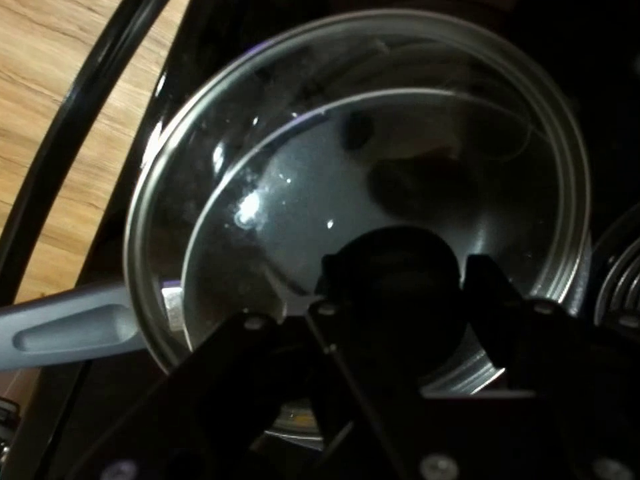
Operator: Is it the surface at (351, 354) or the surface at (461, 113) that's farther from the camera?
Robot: the surface at (461, 113)
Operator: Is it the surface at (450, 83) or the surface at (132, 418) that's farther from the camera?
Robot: the surface at (450, 83)
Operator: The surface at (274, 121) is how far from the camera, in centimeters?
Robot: 18.3 cm
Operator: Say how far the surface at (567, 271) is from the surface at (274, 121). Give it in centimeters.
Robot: 13.2 cm
